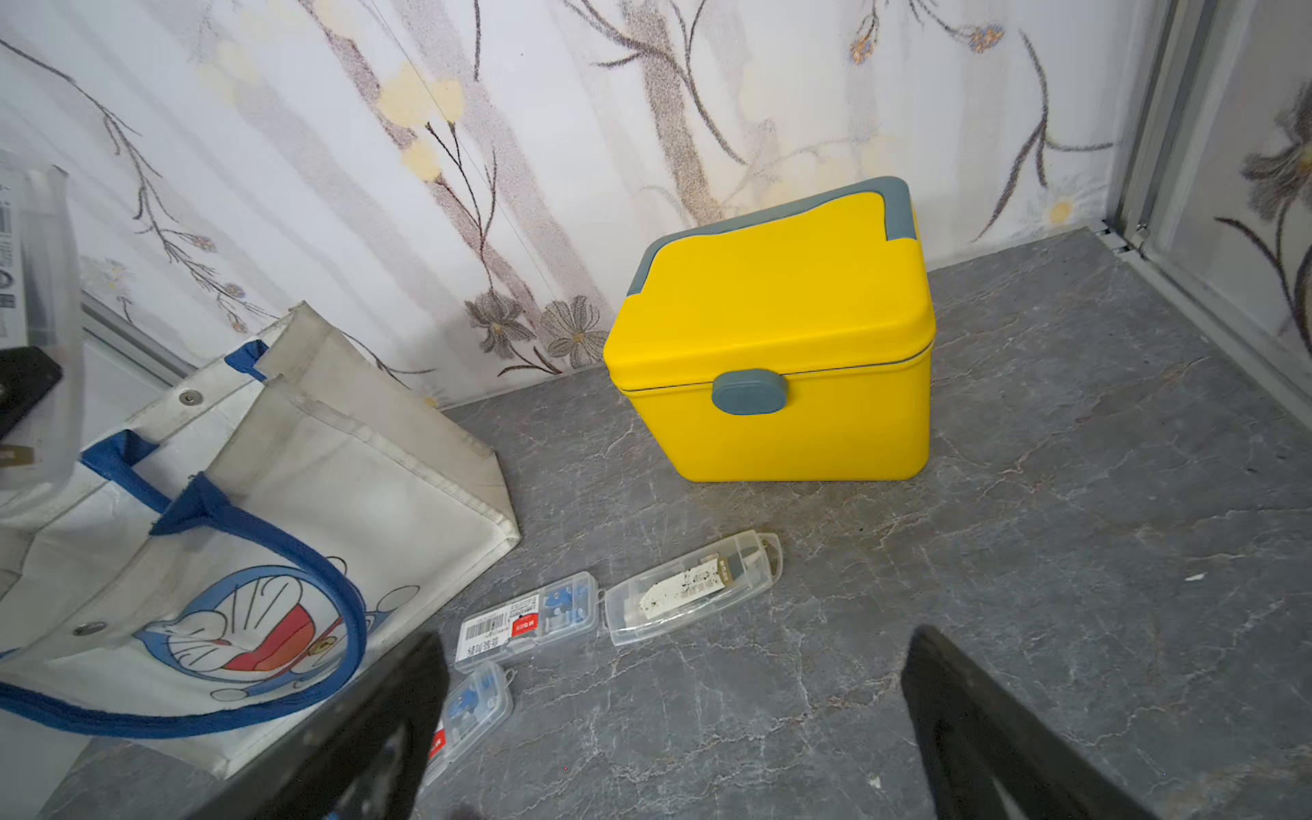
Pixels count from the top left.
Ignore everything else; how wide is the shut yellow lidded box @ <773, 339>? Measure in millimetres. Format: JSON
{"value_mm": 201}
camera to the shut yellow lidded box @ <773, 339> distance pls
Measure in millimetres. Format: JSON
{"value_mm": 271}
